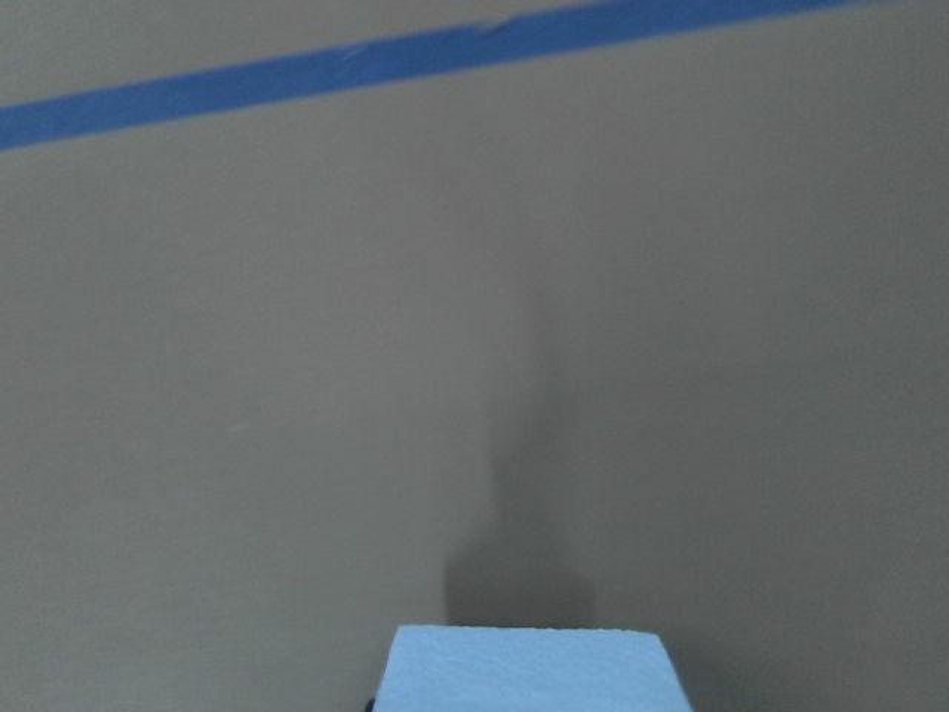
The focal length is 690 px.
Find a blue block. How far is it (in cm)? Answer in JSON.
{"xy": [447, 668], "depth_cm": 13.0}
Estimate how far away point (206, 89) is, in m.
0.166
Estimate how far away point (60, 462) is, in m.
0.176
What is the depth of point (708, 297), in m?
0.166
